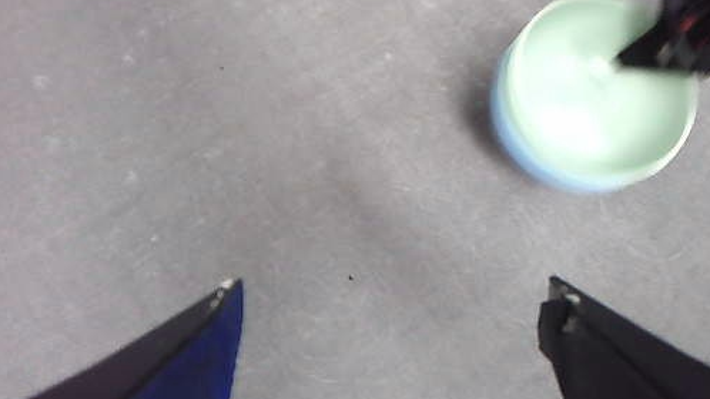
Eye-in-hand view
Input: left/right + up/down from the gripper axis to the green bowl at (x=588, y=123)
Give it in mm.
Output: right by 153 millimetres, then down by 72 millimetres
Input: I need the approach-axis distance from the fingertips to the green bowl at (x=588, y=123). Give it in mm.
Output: approx. 376 millimetres
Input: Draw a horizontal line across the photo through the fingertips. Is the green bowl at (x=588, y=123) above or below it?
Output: above
